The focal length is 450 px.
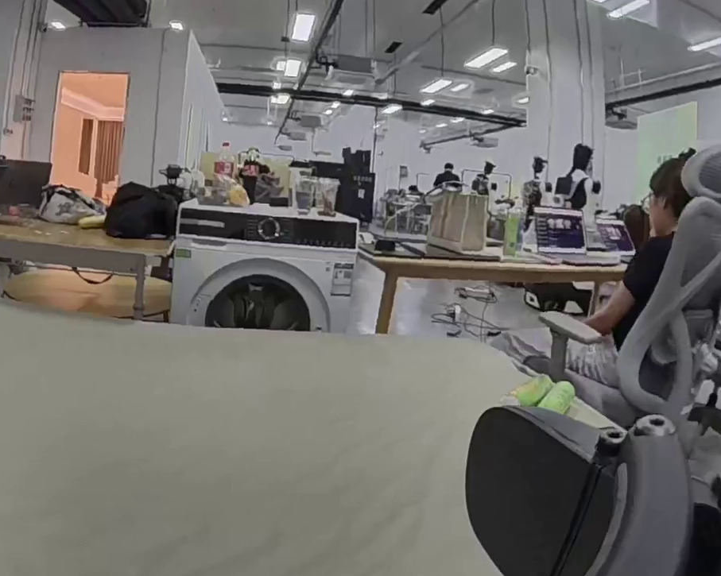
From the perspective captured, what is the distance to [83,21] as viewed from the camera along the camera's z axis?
4512 mm

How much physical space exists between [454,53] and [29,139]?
752.7 cm

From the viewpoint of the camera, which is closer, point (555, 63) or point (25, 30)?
point (25, 30)

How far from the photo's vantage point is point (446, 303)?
166.83 inches

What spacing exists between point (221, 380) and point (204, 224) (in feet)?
2.221

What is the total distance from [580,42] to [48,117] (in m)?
7.906

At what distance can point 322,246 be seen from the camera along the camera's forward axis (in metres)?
1.425

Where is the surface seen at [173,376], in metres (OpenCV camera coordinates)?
(-0.327, 0.171, 0.771)

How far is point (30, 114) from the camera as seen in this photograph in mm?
4685

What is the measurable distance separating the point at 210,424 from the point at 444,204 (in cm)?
119.7

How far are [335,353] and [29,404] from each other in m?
0.669

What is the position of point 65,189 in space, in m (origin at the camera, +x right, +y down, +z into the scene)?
(-0.980, -0.308, 1.261)

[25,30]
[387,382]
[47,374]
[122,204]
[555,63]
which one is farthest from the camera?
[555,63]

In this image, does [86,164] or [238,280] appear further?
[86,164]

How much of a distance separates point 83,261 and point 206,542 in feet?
3.539

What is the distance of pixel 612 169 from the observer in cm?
626.9

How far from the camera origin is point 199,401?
69.7 cm

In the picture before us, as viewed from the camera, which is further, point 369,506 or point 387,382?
point 387,382

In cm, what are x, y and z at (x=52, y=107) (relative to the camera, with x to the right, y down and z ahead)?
(-417.6, -242.5, 483.1)

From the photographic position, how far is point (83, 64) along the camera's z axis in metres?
4.830

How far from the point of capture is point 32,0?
408.0 cm

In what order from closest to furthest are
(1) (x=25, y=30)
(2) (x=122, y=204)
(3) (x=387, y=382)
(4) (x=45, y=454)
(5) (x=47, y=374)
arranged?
(4) (x=45, y=454) < (5) (x=47, y=374) < (3) (x=387, y=382) < (2) (x=122, y=204) < (1) (x=25, y=30)

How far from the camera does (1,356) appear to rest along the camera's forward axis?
2.071ft
